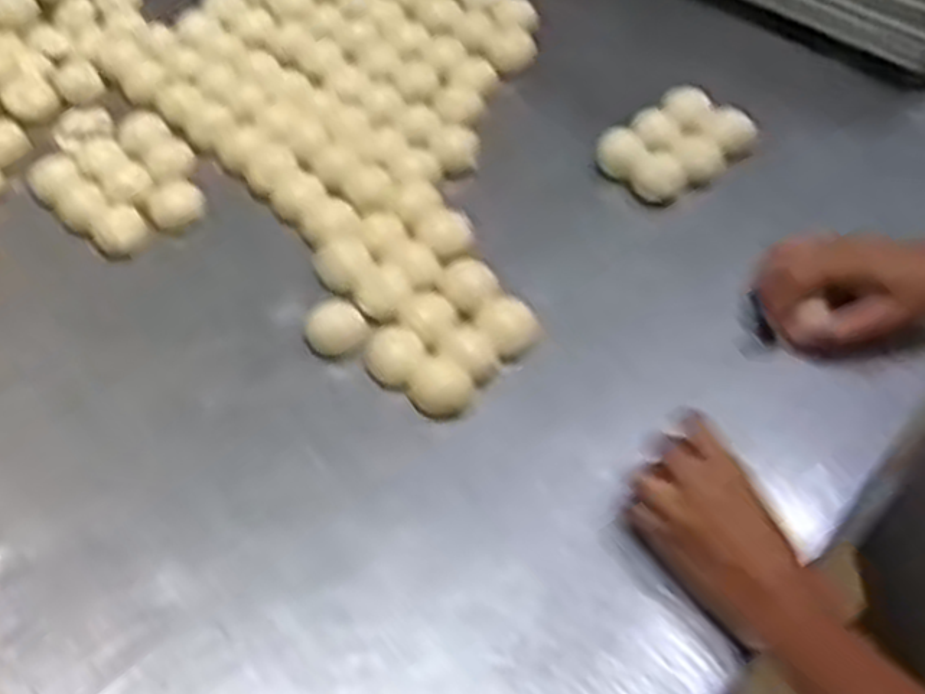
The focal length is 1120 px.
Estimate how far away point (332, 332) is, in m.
0.833
